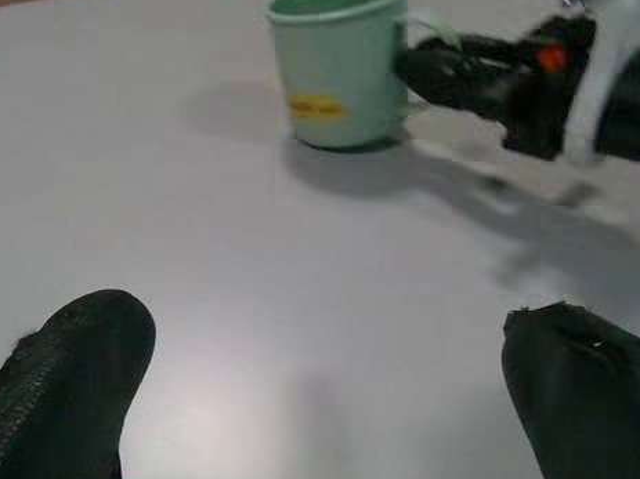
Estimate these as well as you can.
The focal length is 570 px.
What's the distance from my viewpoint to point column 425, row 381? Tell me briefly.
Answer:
About 22.0 cm from the camera.
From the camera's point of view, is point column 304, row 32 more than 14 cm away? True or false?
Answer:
true
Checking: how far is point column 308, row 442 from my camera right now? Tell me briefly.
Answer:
19.7 cm, roughly.
